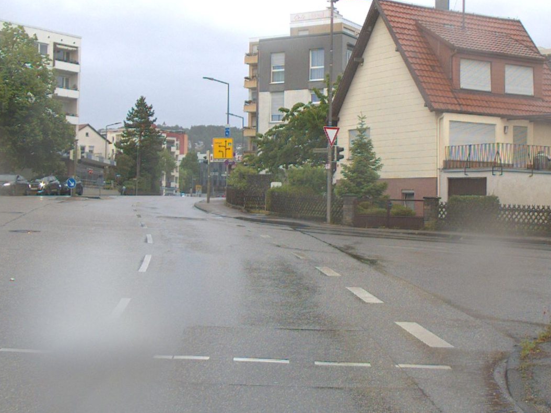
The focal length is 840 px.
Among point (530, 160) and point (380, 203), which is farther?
point (530, 160)

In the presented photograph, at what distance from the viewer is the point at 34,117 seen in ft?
239

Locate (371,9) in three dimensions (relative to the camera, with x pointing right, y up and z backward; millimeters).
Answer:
(4147, 8089, -36085)

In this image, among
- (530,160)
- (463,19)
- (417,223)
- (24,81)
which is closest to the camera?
(417,223)

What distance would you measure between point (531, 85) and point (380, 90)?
21.2 feet

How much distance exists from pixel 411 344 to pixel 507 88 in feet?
95.3

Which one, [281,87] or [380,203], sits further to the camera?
[281,87]

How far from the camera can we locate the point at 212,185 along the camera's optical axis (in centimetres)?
6271

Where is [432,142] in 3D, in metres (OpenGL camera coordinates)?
(6.21, 2.42, -33.22)

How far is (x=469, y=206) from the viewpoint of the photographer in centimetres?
2834

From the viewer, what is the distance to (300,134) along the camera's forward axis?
4274 centimetres

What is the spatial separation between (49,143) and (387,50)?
155ft

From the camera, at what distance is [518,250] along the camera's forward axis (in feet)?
66.7

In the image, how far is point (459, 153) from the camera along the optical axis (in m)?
33.3

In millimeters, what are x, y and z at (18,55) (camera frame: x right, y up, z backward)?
(-21849, 12290, -71659)

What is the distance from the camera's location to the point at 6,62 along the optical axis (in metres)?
72.5

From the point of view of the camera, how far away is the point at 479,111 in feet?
111

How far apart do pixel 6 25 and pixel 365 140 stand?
47.9 meters

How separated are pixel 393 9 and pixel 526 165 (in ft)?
27.6

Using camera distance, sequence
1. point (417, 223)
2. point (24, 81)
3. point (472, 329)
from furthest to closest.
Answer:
point (24, 81), point (417, 223), point (472, 329)

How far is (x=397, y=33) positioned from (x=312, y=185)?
23.3 ft

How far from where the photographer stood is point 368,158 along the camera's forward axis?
3272 centimetres
